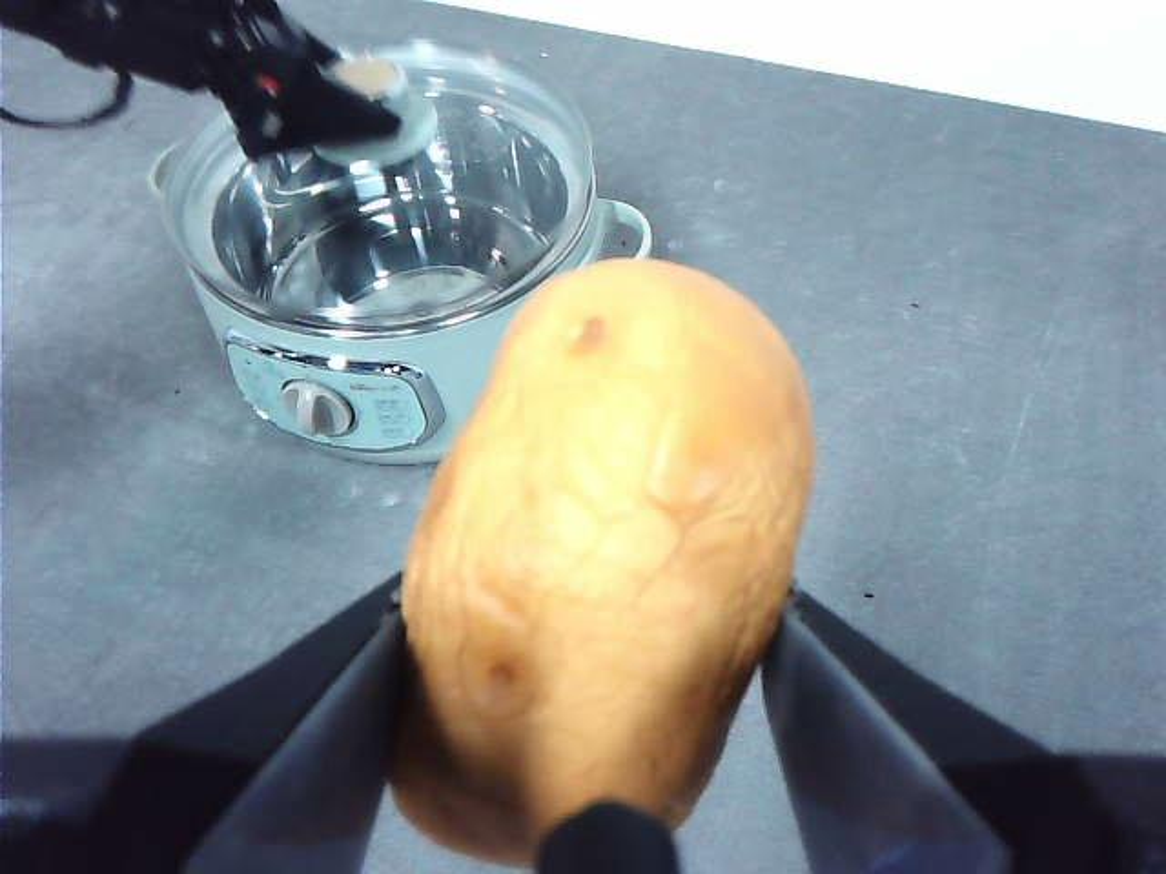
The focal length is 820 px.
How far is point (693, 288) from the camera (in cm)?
10.8
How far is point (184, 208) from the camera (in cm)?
47.3
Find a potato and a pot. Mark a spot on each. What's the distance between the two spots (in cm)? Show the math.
Potato: at (602, 556), depth ≈ 9.4 cm
Pot: at (374, 274), depth ≈ 58.3 cm
Offset across the image ≈ 20.4 cm
Depth offset = 58.3 - 9.4 = 48.9 cm
Straight-line distance = √(offset across the image² + depth offset²) = √(20.4² + 48.9²) = 53.0 cm
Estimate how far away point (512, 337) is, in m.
0.112
